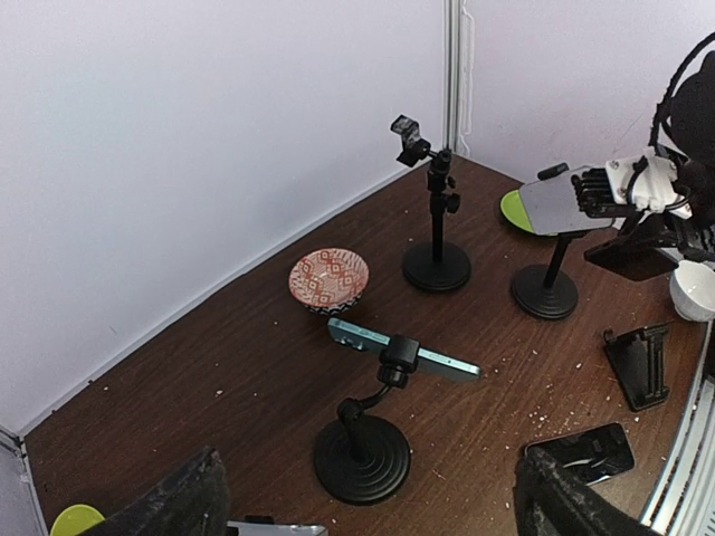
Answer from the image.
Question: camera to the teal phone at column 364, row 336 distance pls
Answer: 32.3cm.

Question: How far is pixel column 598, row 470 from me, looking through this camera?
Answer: 35.4cm.

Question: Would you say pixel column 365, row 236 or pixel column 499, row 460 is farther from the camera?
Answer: Pixel column 365, row 236.

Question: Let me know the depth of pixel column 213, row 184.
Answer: 55.5cm.

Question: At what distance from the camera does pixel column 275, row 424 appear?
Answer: 44.8cm.

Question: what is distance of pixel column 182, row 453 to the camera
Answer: 41.9cm.

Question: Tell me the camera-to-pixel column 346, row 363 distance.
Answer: 50.6cm.

